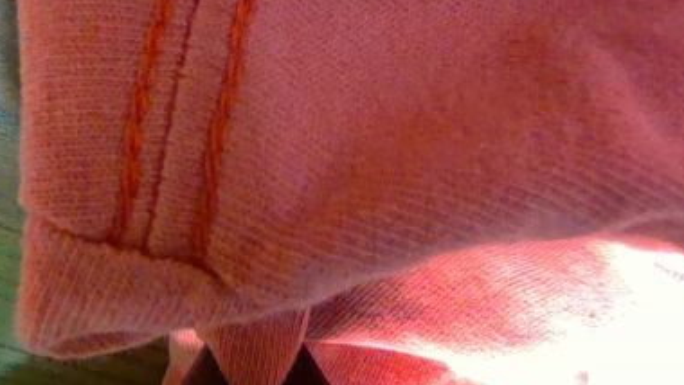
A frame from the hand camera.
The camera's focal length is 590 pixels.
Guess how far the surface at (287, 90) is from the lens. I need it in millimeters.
Roughly 60 mm.
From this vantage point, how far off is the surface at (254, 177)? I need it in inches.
It's about 2.4 in away.
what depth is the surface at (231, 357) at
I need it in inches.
Approximately 2.8 in.
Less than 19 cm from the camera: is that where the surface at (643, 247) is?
yes
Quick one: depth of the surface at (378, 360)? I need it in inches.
The surface at (378, 360) sits about 4.6 in away.
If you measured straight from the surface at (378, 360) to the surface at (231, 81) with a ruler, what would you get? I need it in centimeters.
approx 7.6 cm
